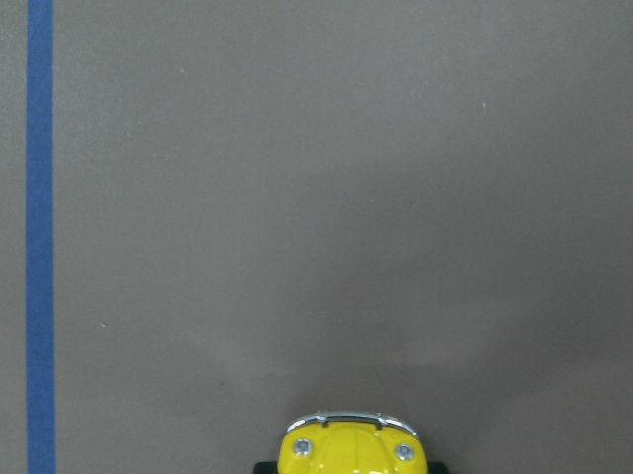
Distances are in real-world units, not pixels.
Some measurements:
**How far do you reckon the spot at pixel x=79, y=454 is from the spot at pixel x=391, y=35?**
The straight-line distance between the spot at pixel x=79, y=454 and the spot at pixel x=391, y=35 is 7.8 in.

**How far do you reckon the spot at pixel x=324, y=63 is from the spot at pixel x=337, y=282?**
The straight-line distance between the spot at pixel x=324, y=63 and the spot at pixel x=337, y=282 is 3.5 in.

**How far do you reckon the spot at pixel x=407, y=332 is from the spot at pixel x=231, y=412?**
The straight-line distance between the spot at pixel x=407, y=332 and the spot at pixel x=231, y=412 is 2.8 in.

